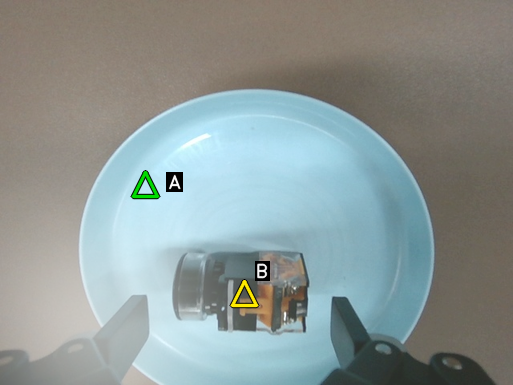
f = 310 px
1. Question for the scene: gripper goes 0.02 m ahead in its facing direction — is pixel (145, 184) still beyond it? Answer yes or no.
no
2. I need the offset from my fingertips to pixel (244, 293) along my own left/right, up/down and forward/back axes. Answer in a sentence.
Measured from the fingertips in the gripper frame, pixel (244, 293) lies 0.004 m right, 0.017 m up and 0.014 m back.
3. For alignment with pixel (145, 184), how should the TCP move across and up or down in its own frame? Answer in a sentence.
You point straight at pixel (145, 184) after moving 0.050 m left and 0.068 m up.
